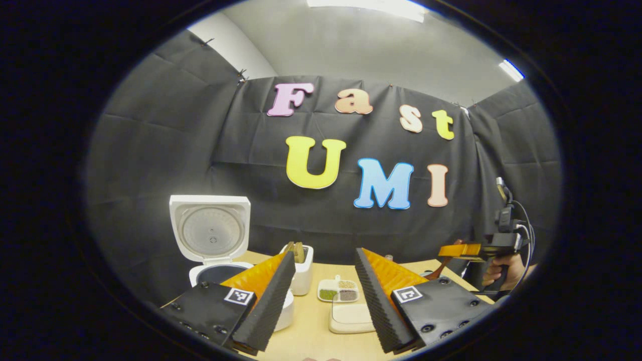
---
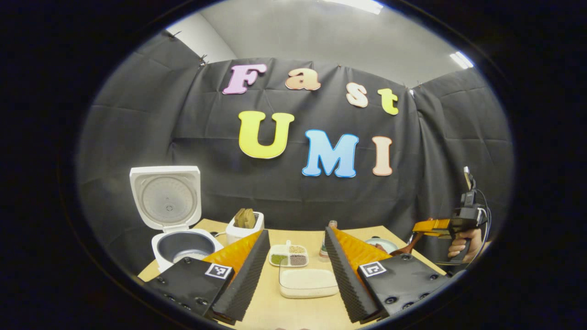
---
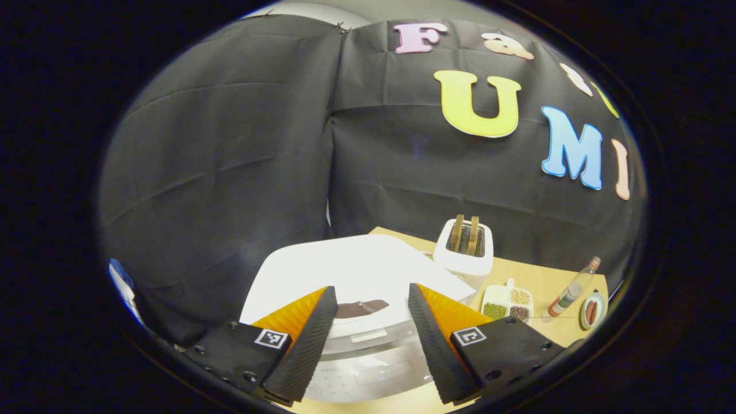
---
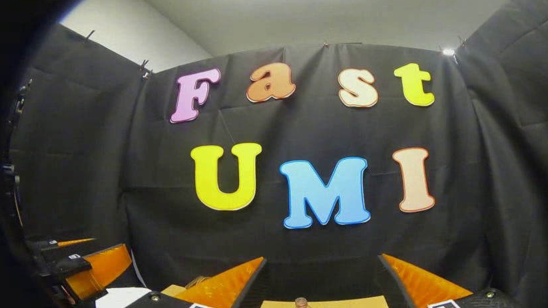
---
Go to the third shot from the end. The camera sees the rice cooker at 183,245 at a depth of 371 millimetres.
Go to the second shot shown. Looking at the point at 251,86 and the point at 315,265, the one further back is the point at 251,86.
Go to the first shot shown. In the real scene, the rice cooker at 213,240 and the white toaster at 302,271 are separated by 332 millimetres, point to point.
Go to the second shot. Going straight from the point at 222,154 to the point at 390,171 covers 1183 millimetres.
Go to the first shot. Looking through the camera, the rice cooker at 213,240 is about 406 millimetres away.
